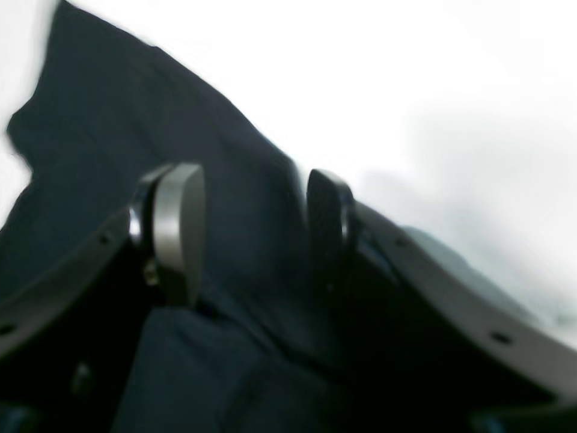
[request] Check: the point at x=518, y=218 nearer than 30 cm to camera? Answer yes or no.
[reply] yes
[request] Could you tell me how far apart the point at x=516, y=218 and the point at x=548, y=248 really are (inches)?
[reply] 0.7 in
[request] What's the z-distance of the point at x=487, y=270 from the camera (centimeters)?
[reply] 17.2 cm
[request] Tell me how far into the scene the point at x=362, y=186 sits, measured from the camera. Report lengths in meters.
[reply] 0.197 m
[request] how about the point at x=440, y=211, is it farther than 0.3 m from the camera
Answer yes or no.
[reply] no
